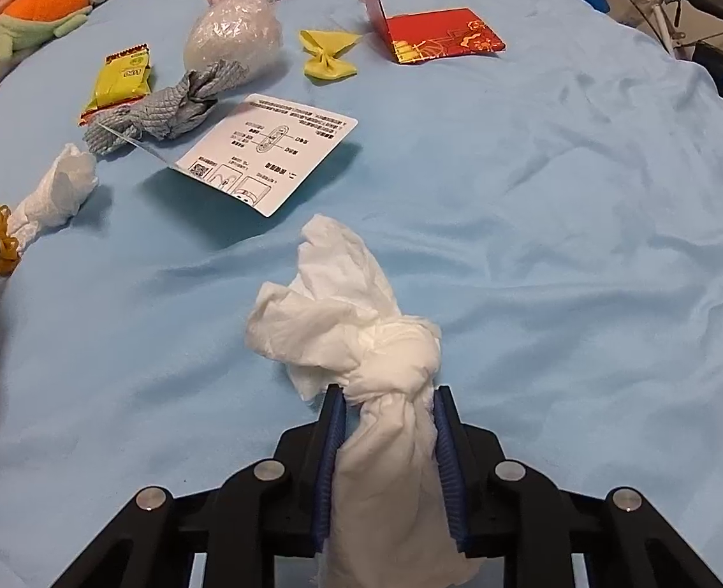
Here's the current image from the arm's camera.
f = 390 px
Depth of the yellow wrapper at (328, 53) from the viewer? Answer in cm. Number only.
Answer: 24.5
quick q: the blue bed sheet at (580, 209) farther from cam than the knotted white tissue at (370, 337)? Return a boolean.
Answer: True
How far into the scene is the red envelope at (440, 34), counting from the camera? Answer in cm. Number only.
Answer: 25.6
How far away does the printed leaflet at (268, 152) sit from the point where this was shot? Answer in cm. Number only.
Answer: 19.2
Guess how far the spot at pixel (263, 29) is from the lens. Answer in cm. Number only.
Answer: 20.4
Give me the depth of the spot at pixel (563, 288). Answer in cm. Number only.
Answer: 15.4
